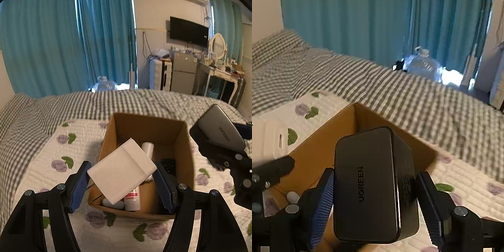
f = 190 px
[INFO] the surface at column 440, row 126 z distance from camera: 434 millimeters
[INFO] camera depth of the black charger at pixel column 374, row 185: 95 millimeters
[INFO] deeper of the surface at column 499, row 133 and the surface at column 468, row 173: The surface at column 499, row 133
[INFO] camera-to-surface at column 374, row 45 distance: 1668 millimeters
